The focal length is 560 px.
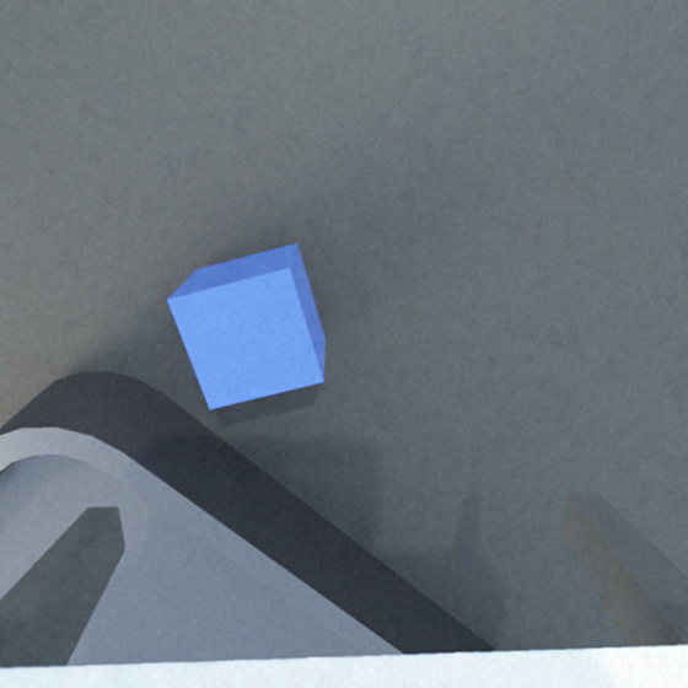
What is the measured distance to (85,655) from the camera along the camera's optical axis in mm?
206

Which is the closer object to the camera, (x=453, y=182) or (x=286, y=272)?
(x=286, y=272)

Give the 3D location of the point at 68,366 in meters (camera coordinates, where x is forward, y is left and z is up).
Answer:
(0.168, 0.083, -0.007)

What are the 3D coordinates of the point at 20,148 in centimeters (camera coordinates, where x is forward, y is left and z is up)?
(14.6, 8.4, 5.1)

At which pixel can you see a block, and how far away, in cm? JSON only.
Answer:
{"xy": [251, 327], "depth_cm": 13.3}

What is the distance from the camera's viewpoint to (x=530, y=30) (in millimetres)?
138

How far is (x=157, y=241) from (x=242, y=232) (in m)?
0.024

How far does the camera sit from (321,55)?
139 mm

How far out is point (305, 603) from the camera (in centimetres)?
15.8

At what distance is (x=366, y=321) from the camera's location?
16.4cm

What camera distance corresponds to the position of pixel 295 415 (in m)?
0.175

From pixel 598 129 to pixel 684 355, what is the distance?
7.4cm

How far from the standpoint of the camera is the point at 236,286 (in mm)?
129

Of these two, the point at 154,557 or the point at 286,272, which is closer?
the point at 286,272

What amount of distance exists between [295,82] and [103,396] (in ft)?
0.321

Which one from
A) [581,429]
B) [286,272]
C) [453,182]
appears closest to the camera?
[286,272]

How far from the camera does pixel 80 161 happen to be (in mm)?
147

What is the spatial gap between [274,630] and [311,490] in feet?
0.197
